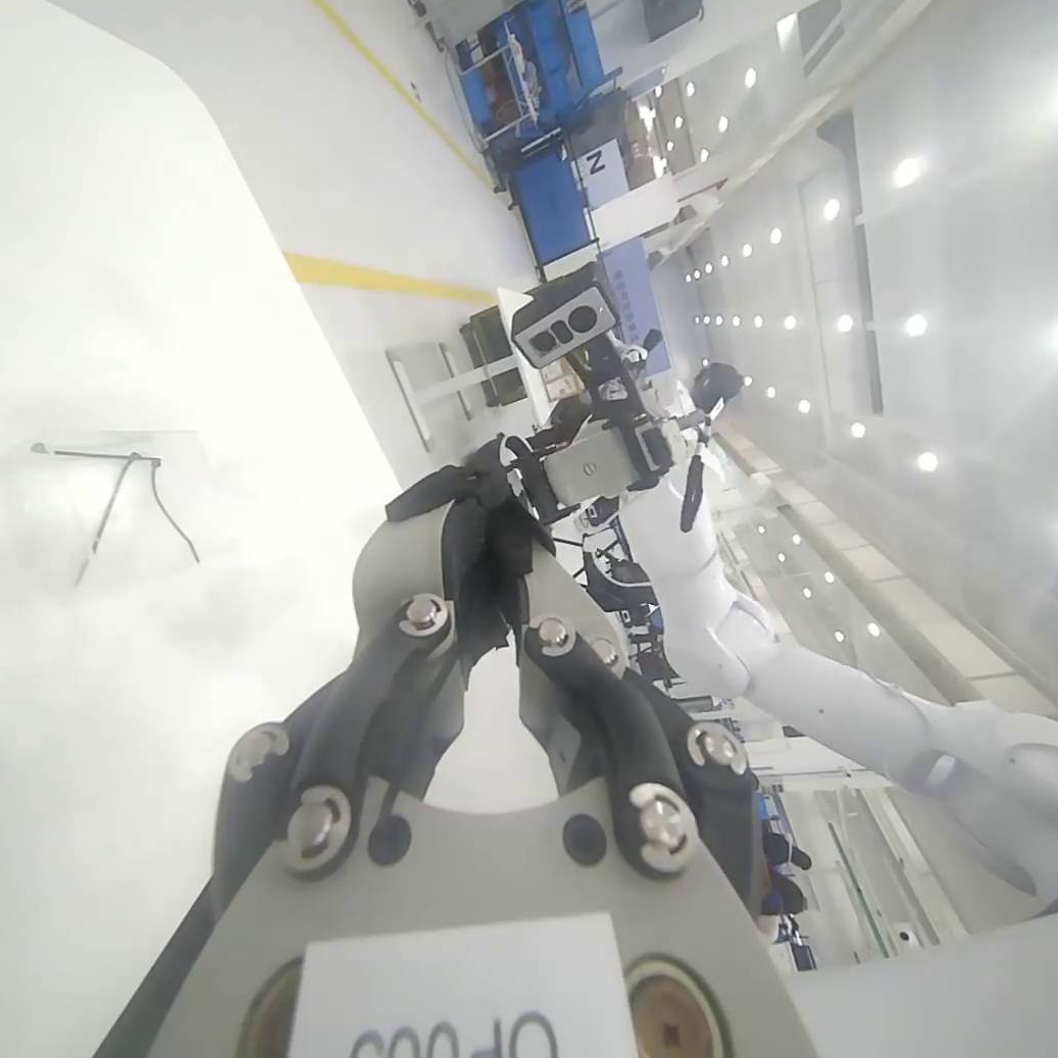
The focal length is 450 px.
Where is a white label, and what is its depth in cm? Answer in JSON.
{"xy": [459, 986], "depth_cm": 4.6}
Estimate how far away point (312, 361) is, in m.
0.55
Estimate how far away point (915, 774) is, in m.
0.44
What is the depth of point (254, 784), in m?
0.07
